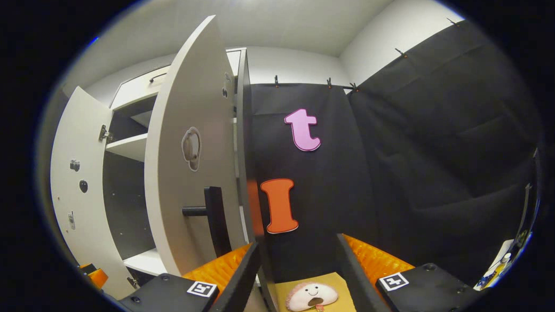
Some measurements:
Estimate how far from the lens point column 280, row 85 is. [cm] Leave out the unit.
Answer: 105.9
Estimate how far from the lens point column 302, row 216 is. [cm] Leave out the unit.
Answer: 85.1
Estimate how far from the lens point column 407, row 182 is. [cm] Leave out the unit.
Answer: 64.9
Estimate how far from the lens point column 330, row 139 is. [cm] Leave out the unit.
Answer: 96.7
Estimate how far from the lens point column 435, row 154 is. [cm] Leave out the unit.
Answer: 50.1
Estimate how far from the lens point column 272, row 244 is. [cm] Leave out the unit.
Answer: 80.7
